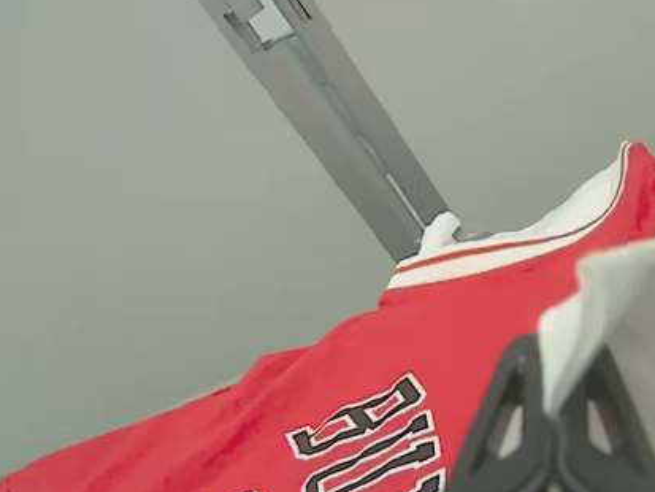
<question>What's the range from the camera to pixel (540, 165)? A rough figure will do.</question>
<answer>about 61 cm</answer>
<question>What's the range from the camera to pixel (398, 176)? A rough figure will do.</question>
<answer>about 63 cm</answer>
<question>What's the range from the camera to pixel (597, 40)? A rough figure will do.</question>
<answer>about 54 cm</answer>
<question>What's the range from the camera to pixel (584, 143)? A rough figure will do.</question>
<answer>about 59 cm</answer>
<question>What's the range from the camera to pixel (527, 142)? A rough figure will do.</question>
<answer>about 60 cm</answer>
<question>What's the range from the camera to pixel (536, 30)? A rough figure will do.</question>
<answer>about 55 cm</answer>
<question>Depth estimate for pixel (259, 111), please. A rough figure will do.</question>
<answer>about 63 cm</answer>
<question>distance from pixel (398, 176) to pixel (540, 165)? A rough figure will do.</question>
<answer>about 11 cm</answer>
